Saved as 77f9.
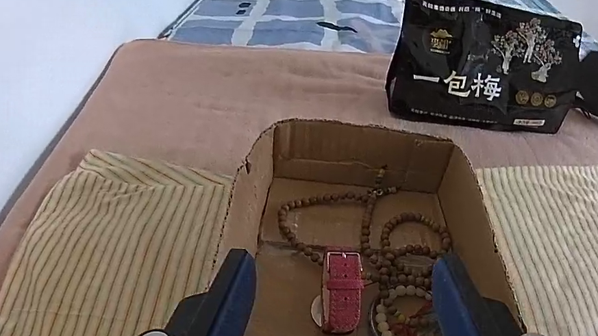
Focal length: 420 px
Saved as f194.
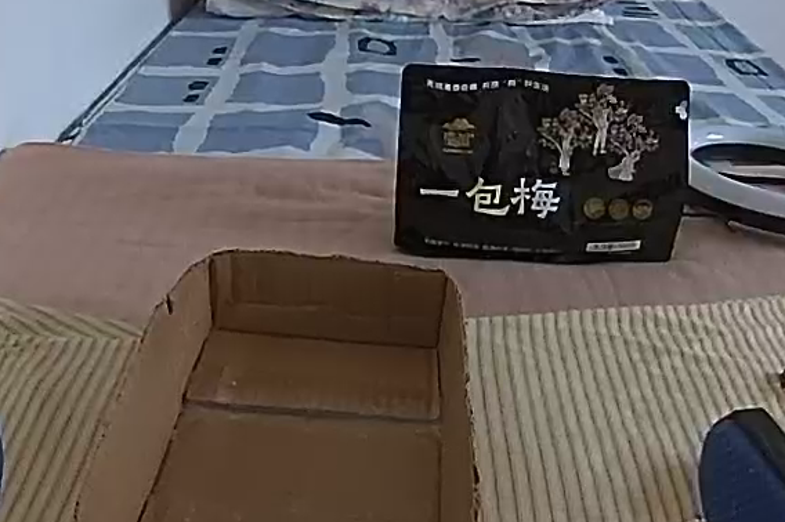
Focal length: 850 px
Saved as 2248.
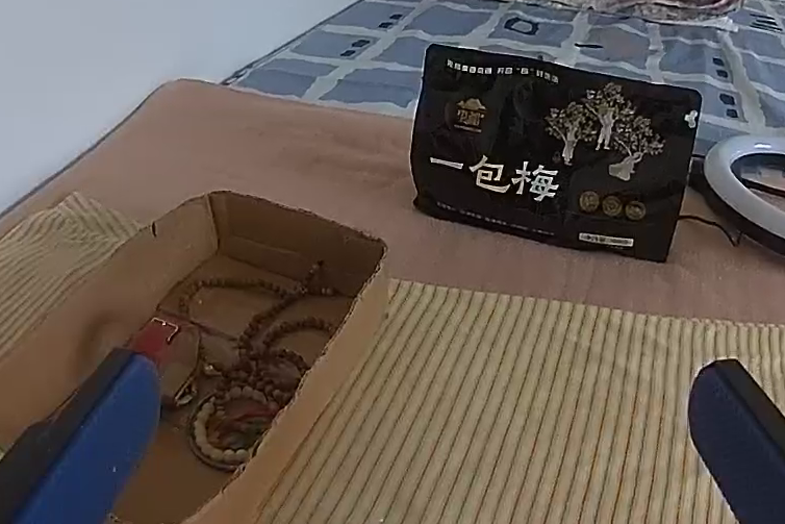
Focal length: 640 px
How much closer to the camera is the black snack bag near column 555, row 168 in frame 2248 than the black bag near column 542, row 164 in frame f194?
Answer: 13.4 cm
